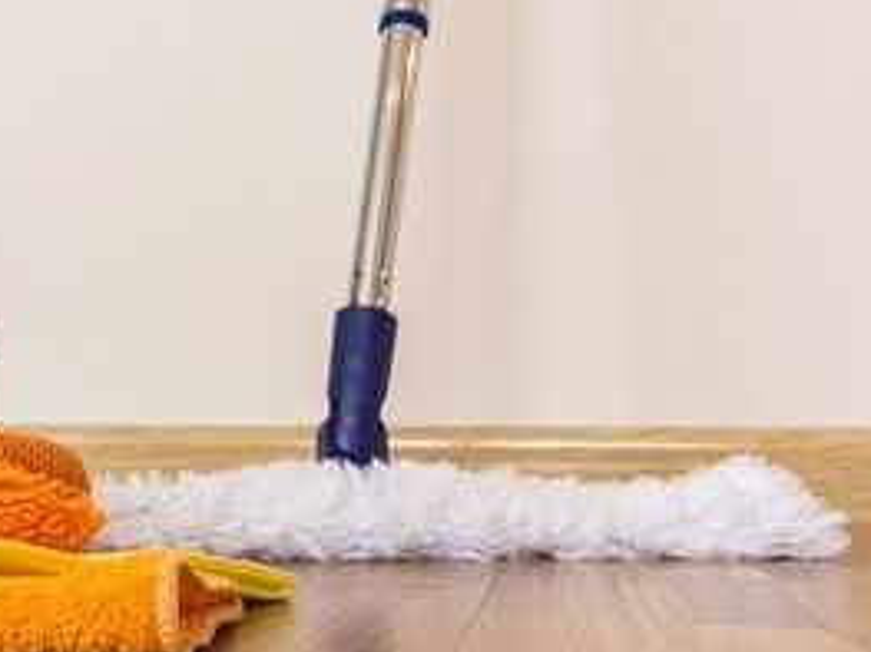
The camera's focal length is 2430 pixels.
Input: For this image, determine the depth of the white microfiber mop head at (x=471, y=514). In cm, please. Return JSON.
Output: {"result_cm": 118.2}
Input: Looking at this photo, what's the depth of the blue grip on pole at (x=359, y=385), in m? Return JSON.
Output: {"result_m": 1.318}
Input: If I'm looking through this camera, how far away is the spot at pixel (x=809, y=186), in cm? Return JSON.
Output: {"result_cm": 146.2}
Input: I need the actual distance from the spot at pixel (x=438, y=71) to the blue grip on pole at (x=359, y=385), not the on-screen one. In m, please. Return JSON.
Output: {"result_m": 0.295}
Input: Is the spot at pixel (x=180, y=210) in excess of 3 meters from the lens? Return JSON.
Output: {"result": false}
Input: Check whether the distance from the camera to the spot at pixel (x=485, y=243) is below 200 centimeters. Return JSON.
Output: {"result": true}
